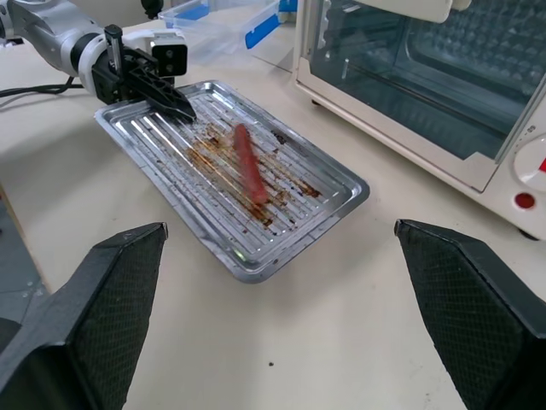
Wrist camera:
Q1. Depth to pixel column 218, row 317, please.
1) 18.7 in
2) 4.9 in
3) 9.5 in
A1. 3)

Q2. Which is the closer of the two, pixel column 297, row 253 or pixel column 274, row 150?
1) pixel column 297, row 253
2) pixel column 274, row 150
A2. 1)

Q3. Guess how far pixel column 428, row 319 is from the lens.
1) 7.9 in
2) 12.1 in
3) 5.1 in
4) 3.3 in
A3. 4)

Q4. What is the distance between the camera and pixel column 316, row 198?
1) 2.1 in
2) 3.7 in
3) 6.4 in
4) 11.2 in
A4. 4)

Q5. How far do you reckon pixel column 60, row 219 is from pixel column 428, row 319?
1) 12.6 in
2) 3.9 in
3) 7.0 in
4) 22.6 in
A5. 1)

